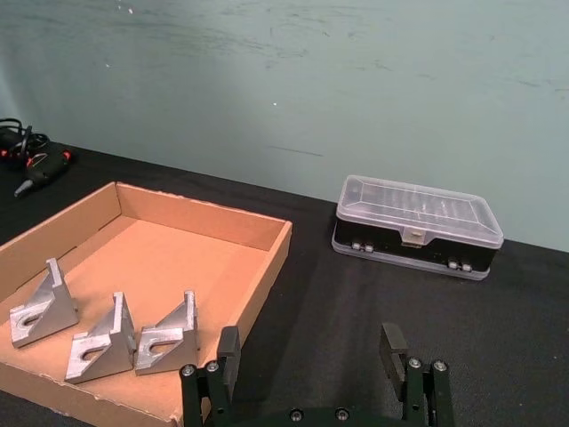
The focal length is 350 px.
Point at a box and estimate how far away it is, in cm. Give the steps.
Position in the image: (421, 227)
Edges: (337, 210), (501, 242)
Apparent size = √((501 − 337)² + (242 − 210)²) = 167 px
True size ≈ 15.0 cm
Distance = focal length × true size ÷ apparent size = 350 × 15.0 ÷ 167 = 31.4 cm
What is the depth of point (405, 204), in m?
0.358
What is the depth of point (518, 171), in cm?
61.0
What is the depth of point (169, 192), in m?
0.442
